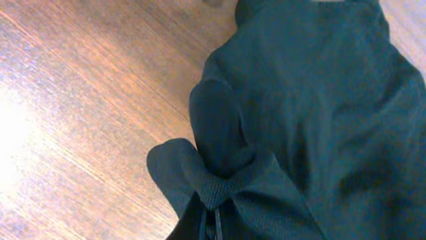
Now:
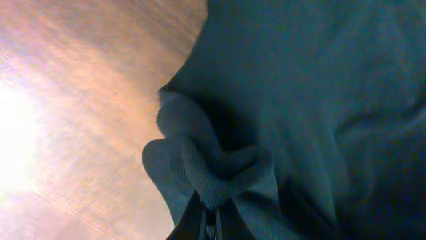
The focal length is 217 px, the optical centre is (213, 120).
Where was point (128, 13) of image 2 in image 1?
[164, 37]
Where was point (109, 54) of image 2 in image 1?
[149, 67]
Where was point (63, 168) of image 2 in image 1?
[112, 155]
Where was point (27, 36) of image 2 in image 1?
[89, 52]
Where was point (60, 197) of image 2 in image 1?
[109, 178]
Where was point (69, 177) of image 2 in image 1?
[116, 162]
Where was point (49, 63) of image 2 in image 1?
[104, 72]
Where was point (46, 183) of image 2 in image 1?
[99, 166]
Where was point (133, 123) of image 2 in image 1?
[166, 121]
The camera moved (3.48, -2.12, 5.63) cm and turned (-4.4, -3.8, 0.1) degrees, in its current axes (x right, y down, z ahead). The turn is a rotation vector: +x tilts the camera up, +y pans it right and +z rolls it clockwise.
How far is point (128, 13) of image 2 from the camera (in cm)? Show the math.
Same point in image 1: (164, 37)
Lens distortion: small
With the camera's turn undone = (164, 37) rotated by (4.4, 3.8, -0.1) degrees = (177, 19)
Disparity in x = 177 − 128 = 49 px
Pixels from centre = 177 − 213 = -36 px
Depth = (focal length × move right − pixels from centre × move ahead) ÷ disparity = (217 × 3.48 − (-36) × 5.63) ÷ 49 = (755.16 − (-202.68)) ÷ 49 = 957.84 ÷ 49 = 19.5 cm
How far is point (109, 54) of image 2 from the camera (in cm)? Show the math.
Same point in image 1: (149, 67)
Lens distortion: small
With the camera's turn undone = (149, 67) rotated by (4.4, 3.8, -0.1) degrees = (163, 50)
Disparity in x = 163 − 109 = 54 px
Pixels from centre = 163 − 213 = -50 px
Depth = (focal length × move right − pixels from centre × move ahead) ÷ disparity = (217 × 3.48 − (-50) × 5.63) ÷ 54 = (755.16 − (-281.5)) ÷ 54 = 1036.66 ÷ 54 = 19.2 cm
